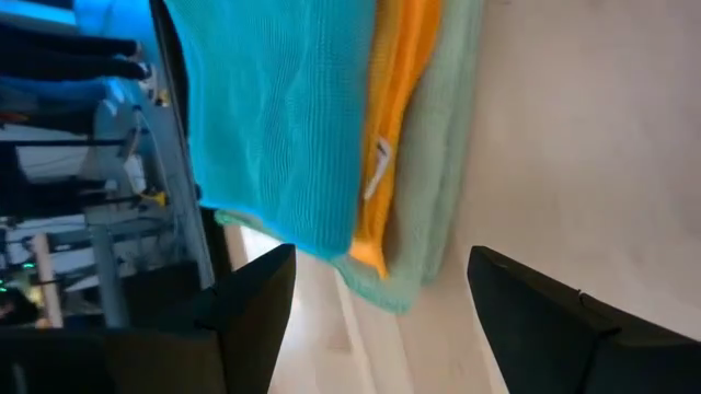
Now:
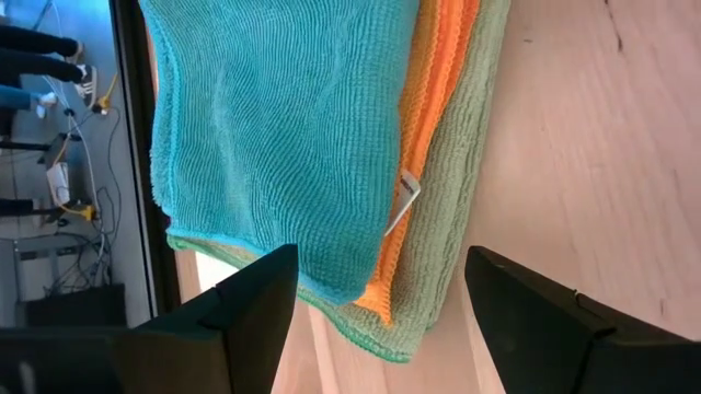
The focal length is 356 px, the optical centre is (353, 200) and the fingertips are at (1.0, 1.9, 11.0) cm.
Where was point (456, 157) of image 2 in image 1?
[436, 123]
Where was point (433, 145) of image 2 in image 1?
[411, 113]
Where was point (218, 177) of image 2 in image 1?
[237, 158]
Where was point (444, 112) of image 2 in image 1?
[418, 83]
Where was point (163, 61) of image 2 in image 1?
[189, 56]
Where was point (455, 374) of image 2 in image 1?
[458, 323]
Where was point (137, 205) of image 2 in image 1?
[189, 188]
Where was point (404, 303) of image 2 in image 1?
[399, 258]
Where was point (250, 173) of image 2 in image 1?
[259, 153]
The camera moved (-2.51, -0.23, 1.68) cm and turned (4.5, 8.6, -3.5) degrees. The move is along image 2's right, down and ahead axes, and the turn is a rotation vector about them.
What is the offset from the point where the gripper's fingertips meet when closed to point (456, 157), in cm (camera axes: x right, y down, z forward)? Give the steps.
In image 1: (436, 123)
Lens distortion: small
Without the rotation = (436, 123) rotated by (-4.5, -8.6, 3.5) degrees = (384, 157)
Parallax in x = 384 − 456 = -72 px
Pixels from centre = 384 − 353 = 31 px
Depth = (focal length × move right − pixels from centre × move ahead) / parallax = (356 × (-2.51) − 31 × 1.68) / (-72) = (-893.56 − 52.08) / (-72) = -945.64 / (-72) = 13.1 cm
Right of the camera = (x − centre x) × depth / focal length = (456 − 353) × 13.1 / 356 = 3.8 cm
Down from the camera = (y − centre y) × depth / focal length = (157 − 200) × 13.1 / 356 = -1.6 cm
From the fingertips = (right, down, depth) − fingertips = (3.8, -1.6, 13.1) − (1.0, 1.9, 11.0) = (2.8, -3.5, 2.1) cm
If I closed now, would that point be between the fingertips? no
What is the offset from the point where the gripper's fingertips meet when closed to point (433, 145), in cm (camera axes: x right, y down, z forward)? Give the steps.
In image 1: (411, 113)
Lens distortion: small
Without the rotation = (411, 113) rotated by (-4.5, -8.6, 3.5) degrees = (361, 145)
Parallax in x = 361 − 433 = -72 px
Pixels from centre = 361 − 353 = 8 px
Depth = (focal length × move right − pixels from centre × move ahead) / parallax = (356 × (-2.51) − 8 × 1.68) / (-72) = (-893.56 − 13.44) / (-72) = -907 / (-72) = 12.6 cm
Right of the camera = (x − centre x) × depth / focal length = (433 − 353) × 12.6 / 356 = 2.8 cm
Down from the camera = (y − centre y) × depth / focal length = (145 − 200) × 12.6 / 356 = -1.9 cm
From the fingertips = (right, down, depth) − fingertips = (2.8, -1.9, 12.6) − (1.0, 1.9, 11.0) = (1.8, -3.8, 1.6) cm
If I closed now, would that point be between the fingertips? no
